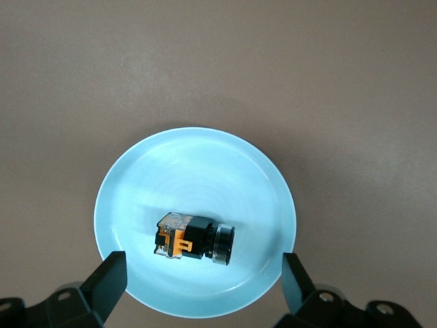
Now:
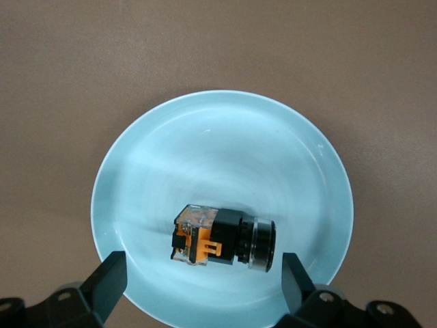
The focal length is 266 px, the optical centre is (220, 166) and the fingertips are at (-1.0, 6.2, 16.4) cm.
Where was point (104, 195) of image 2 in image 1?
[104, 204]
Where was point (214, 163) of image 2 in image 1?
[190, 181]
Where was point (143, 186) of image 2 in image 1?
[135, 197]
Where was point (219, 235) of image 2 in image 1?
[190, 235]
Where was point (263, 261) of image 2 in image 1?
[223, 256]
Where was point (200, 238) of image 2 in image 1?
[176, 238]
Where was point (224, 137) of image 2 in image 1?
[197, 161]
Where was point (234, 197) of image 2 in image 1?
[206, 207]
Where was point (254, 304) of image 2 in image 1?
[221, 293]
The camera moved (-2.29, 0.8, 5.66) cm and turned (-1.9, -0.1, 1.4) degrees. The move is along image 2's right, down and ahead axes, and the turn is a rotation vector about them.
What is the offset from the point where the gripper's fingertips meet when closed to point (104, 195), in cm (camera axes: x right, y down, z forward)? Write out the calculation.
In image 1: (104, 204)
Lens distortion: small
Corrected for the turn = (104, 204) rotated by (1.9, 0.1, -1.4) degrees = (106, 198)
Parallax in y = 198 - 195 = 3 px, too small to triangulate
Estimated depth ≈ 18.9 cm
Right of the camera = (x - centre x) × depth / focal length = (104 - 220) × 18.9 / 266 = -8.2 cm
Down from the camera = (y - centre y) × depth / focal length = (195 - 166) × 18.9 / 266 = 2.1 cm
From the fingertips = (right, down, depth) - fingertips = (-8.2, 2.1, 18.9) - (-1.0, 6.2, 16.4) = (-7.2, -4.1, 2.5) cm
Between the fingers? no
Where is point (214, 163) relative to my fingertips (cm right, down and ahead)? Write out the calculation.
In image 1: (190, 181)
Lens distortion: small
Corrected for the turn = (190, 181) rotated by (1.9, 0.1, -1.4) degrees = (191, 173)
Parallax in x = 191 - 214 = -23 px
Pixels from centre = 191 - 220 = -29 px
Depth = (focal length × move right - pixels from centre × move ahead) / parallax = (266 × (-2.29) - (-29) × 5.66) / (-23) = (-609.14 - (-164.14)) / (-23) = -445 / (-23) = 19.3 cm
Right of the camera = (x - centre x) × depth / focal length = (214 - 220) × 19.3 / 266 = -0.4 cm
Down from the camera = (y - centre y) × depth / focal length = (163 - 166) × 19.3 / 266 = -0.2 cm
From the fingertips = (right, down, depth) - fingertips = (-0.4, -0.2, 19.3) - (-1.0, 6.2, 16.4) = (0.6, -6.4, 2.9) cm
Between the fingers? no
